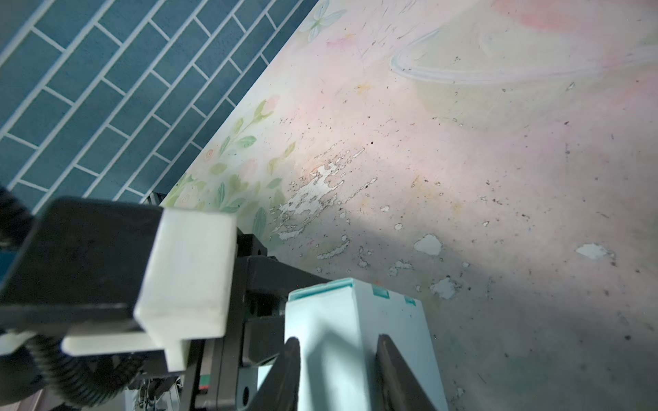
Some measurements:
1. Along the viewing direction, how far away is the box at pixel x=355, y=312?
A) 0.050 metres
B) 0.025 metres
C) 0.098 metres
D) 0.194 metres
C)
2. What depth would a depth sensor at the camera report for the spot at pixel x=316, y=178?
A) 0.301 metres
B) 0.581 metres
A)
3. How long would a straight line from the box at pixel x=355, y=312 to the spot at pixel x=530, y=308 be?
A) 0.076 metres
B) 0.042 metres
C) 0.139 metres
C)
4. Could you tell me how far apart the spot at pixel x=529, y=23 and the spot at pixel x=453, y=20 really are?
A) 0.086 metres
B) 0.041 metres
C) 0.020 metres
A)
